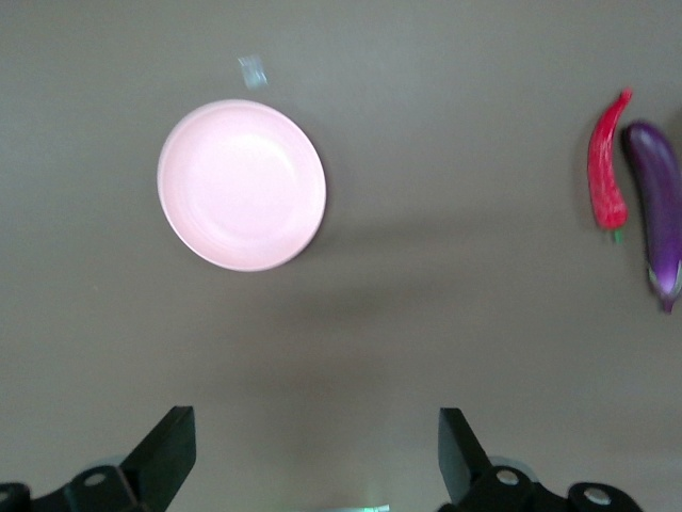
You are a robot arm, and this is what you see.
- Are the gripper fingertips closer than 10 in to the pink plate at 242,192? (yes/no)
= No.
